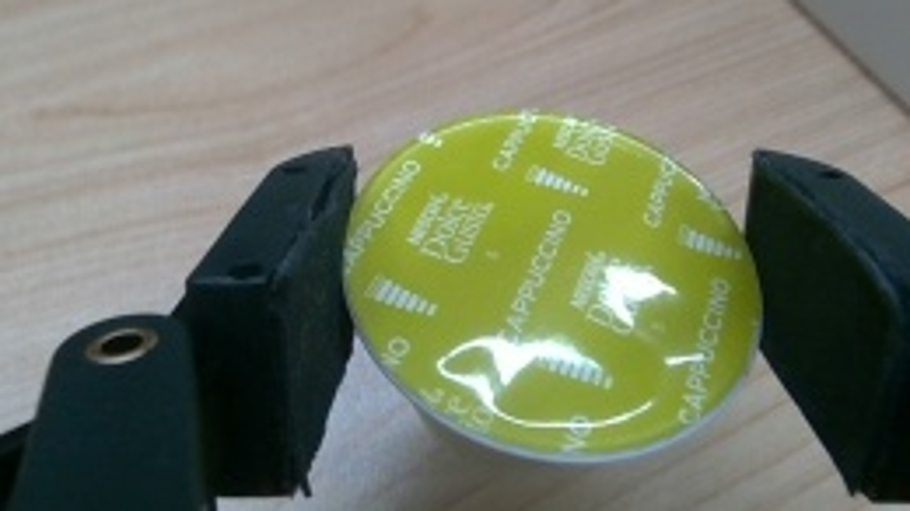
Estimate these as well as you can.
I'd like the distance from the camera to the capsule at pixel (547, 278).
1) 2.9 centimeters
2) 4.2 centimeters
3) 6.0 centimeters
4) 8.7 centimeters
4) 8.7 centimeters

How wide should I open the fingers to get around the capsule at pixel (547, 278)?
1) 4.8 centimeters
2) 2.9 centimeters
1) 4.8 centimeters

